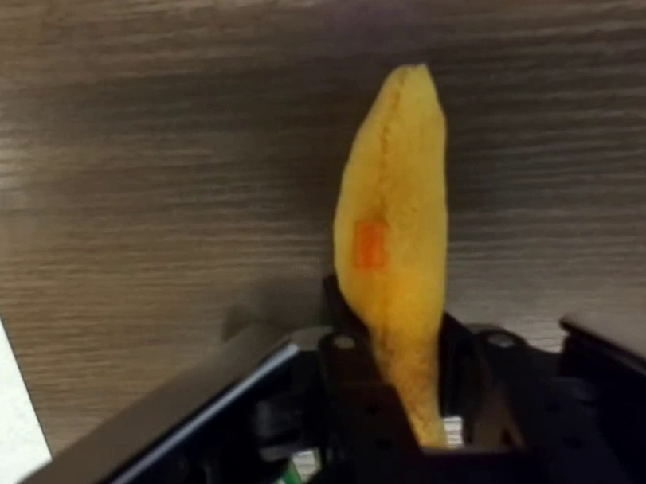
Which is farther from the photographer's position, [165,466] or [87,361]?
[87,361]

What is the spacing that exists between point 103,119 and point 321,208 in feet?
0.204

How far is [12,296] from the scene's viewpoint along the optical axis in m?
0.176

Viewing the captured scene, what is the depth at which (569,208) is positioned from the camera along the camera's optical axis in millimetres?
160

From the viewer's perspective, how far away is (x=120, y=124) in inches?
5.89

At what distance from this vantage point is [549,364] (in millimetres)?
129

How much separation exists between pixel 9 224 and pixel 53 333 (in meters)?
0.039

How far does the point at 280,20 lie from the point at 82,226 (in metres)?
0.080

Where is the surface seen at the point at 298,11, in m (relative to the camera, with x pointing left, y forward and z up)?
(0.006, 0.137, 0.054)

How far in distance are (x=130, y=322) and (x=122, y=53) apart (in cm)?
8.2

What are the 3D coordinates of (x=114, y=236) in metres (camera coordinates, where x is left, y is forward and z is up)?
(0.060, 0.165, 0.002)

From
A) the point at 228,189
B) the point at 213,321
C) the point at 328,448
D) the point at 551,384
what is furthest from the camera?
the point at 213,321

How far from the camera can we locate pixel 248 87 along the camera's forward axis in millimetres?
146

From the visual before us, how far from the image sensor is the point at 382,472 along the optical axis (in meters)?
0.081

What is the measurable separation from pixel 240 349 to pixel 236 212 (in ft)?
0.155

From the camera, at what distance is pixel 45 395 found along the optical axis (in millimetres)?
195

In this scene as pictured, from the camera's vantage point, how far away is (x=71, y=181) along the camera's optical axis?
0.157m

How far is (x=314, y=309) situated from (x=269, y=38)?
3.13 inches

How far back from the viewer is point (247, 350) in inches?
4.97

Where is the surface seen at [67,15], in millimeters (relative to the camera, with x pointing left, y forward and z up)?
(61, 137, 54)

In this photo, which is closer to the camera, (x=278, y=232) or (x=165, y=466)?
(x=165, y=466)

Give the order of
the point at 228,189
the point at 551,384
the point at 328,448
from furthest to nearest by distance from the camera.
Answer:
the point at 228,189 → the point at 551,384 → the point at 328,448
